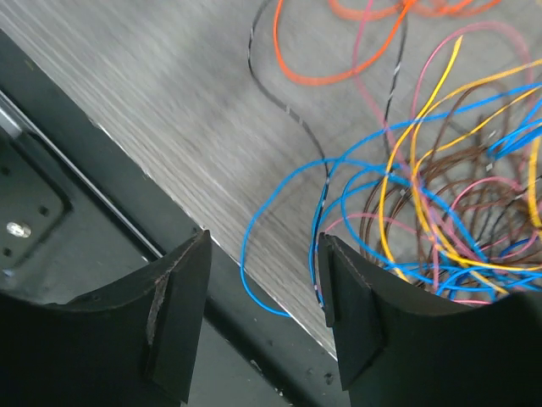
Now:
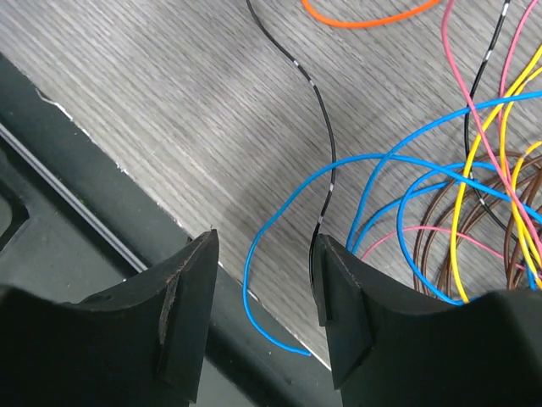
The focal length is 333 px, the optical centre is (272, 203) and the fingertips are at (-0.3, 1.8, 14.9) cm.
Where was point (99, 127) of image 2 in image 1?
[131, 143]
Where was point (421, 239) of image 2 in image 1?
[364, 222]
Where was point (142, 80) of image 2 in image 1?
[165, 110]
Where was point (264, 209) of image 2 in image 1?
[251, 201]
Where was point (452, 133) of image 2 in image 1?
[381, 143]
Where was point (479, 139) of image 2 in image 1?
[396, 148]
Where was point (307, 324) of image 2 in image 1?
[283, 289]
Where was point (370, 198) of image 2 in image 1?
[327, 193]
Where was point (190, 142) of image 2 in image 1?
[198, 153]
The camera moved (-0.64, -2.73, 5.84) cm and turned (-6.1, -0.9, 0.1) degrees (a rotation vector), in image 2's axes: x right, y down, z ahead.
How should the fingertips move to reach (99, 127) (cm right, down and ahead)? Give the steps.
Match in image 1: (131, 143)
Lens distortion: small
Without the rotation = (131, 143) rotated by (6.1, 0.9, -0.1) degrees = (134, 106)
Shift in x = 134 − 99 = 35 px
Pixels from centre = 134 − 272 = -138 px
Depth = (focal length × move right − pixels from centre × move ahead) / shift = (333 × (-0.64) − (-138) × 5.84) / 35 = (-213.12 − (-805.92)) / 35 = 592.8 / 35 = 16.9 cm
Right of the camera = (x − centre x) × depth / focal length = (99 − 272) × 16.9 / 333 = -8.8 cm
Down from the camera = (y − centre y) × depth / focal length = (127 − 203) × 16.9 / 333 = -3.9 cm
Offset = (right, down, depth) − fingertips = (-8.8, -3.9, 16.9) − (-0.3, 1.8, 14.9) = (-8.5, -5.7, 2.0) cm
Would closing now pinch that exact spot? no
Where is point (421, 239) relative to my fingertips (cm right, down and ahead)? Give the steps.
Match in image 1: (364, 222)
Lens distortion: small
Without the rotation = (364, 222) rotated by (6.1, 0.9, -0.1) degrees = (370, 186)
Shift in y = 186 − 239 = -53 px
Pixels from centre = 186 − 203 = -17 px
Depth = (focal length × move down − pixels from centre × move ahead) / shift = (333 × (-2.73) − (-17) × 5.84) / (-53) = (-909.09 − (-99.28)) / (-53) = -809.81 / (-53) = 15.3 cm
Right of the camera = (x − centre x) × depth / focal length = (421 − 272) × 15.3 / 333 = 6.8 cm
Down from the camera = (y − centre y) × depth / focal length = (239 − 203) × 15.3 / 333 = 1.7 cm
Offset = (right, down, depth) − fingertips = (6.8, 1.7, 15.3) − (-0.3, 1.8, 14.9) = (7.1, -0.1, 0.4) cm
Would closing now pinch that exact spot? no
